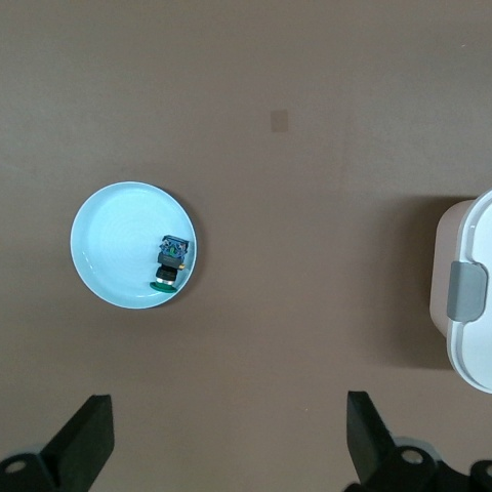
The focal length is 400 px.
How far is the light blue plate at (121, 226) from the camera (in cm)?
57.8
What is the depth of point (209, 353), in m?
0.605
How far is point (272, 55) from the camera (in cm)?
54.2
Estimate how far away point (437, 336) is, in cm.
58.5
